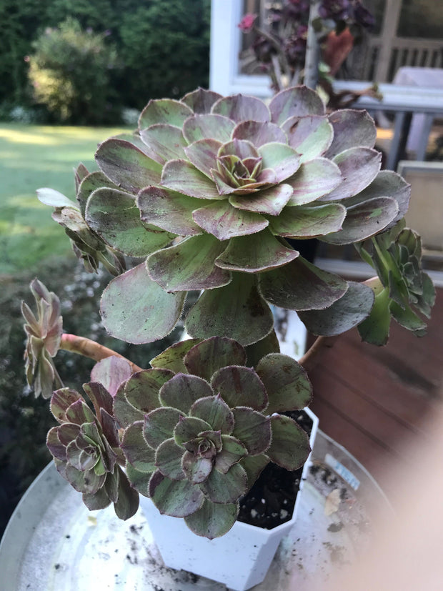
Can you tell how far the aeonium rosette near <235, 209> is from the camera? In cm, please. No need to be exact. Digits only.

39

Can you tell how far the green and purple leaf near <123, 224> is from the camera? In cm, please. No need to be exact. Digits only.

39

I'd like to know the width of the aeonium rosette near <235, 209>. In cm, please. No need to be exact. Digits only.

19

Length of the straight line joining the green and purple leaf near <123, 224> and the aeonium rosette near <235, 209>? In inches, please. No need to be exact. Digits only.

3

